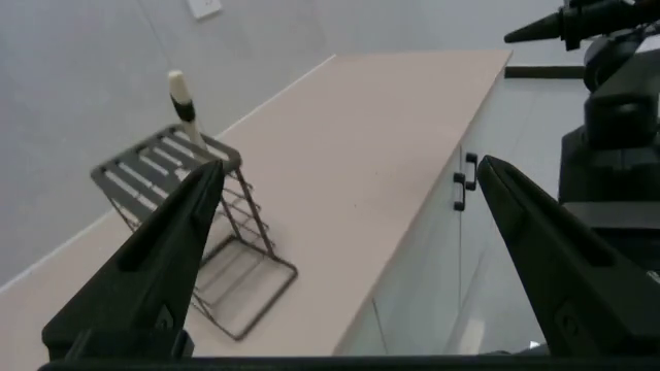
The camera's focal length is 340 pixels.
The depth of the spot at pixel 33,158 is 24 inches.
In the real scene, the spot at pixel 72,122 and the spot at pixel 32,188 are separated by 6 inches, point to point.
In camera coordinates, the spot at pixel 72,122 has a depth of 25 inches.
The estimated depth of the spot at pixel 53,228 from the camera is 25 inches.
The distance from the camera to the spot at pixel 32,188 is 24 inches.
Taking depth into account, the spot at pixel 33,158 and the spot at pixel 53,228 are 5 inches apart.
